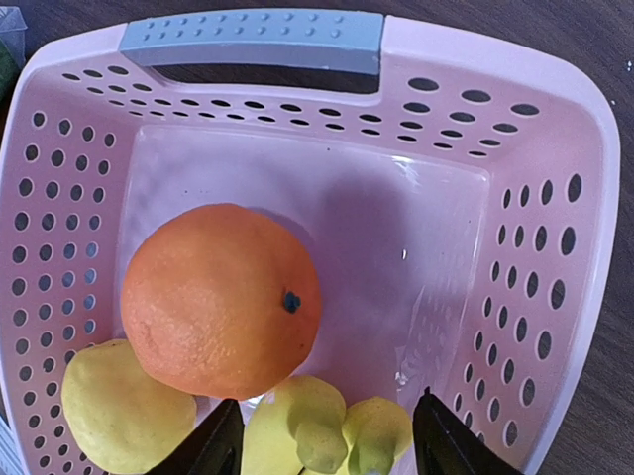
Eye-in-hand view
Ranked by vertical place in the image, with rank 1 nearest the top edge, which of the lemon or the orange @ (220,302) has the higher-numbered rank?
the lemon

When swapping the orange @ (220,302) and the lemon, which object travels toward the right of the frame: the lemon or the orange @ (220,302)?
the lemon

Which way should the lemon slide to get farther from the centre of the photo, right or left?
left

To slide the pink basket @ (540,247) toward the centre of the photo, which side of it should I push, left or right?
right

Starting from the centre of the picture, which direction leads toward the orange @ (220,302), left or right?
left

